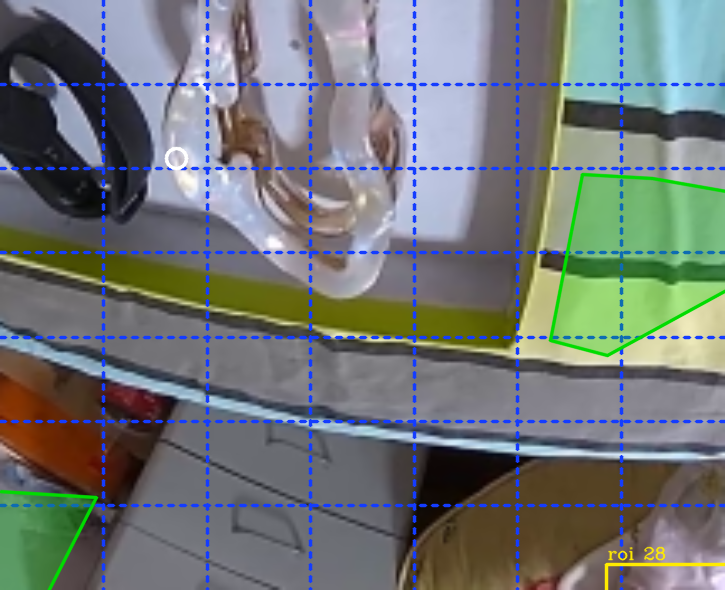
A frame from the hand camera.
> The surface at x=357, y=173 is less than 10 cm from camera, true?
No
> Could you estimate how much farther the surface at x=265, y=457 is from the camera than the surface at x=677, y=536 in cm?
50 cm
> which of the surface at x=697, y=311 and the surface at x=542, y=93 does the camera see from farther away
The surface at x=697, y=311
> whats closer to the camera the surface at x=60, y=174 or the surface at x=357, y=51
The surface at x=357, y=51
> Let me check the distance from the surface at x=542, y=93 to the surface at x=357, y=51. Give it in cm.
5 cm
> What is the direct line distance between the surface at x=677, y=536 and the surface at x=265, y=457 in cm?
63 cm
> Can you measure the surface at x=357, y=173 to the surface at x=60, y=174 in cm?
12 cm
